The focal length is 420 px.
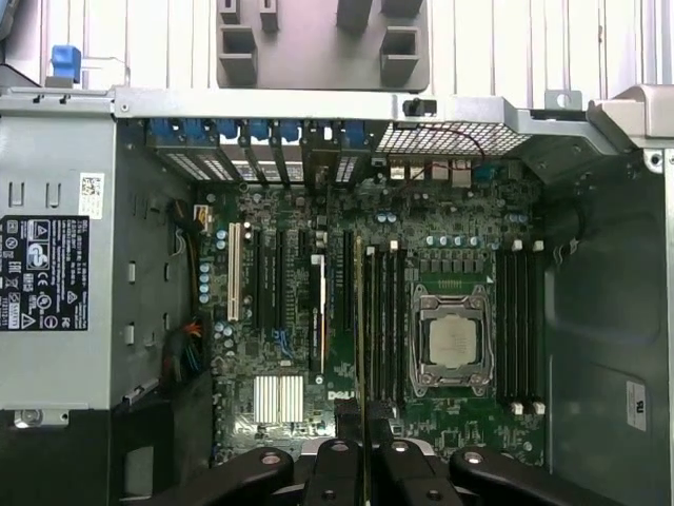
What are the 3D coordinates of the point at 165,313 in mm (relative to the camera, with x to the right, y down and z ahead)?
(-131, 43, 319)

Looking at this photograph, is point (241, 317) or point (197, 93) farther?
point (241, 317)

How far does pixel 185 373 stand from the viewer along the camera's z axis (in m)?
0.318

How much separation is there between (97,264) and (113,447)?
0.334 ft

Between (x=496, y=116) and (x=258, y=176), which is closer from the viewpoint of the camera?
(x=496, y=116)

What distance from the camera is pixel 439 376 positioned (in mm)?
380

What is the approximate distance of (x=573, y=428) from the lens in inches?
13.82

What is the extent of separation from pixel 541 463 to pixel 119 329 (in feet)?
1.253

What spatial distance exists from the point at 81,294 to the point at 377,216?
0.241 metres

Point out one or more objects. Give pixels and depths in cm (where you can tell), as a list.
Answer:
- socket [452,338]: 37.9 cm
- ram [358,317]

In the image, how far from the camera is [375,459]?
120 mm

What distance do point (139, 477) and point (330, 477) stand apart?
0.201m

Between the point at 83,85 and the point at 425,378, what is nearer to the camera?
the point at 83,85

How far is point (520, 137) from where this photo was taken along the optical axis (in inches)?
12.31

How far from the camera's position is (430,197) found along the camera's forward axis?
391 millimetres

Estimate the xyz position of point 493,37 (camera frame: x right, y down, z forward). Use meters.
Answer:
(0.160, -0.225, 0.420)

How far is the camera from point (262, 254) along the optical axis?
37.7 centimetres

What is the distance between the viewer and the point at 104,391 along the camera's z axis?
22.9 centimetres
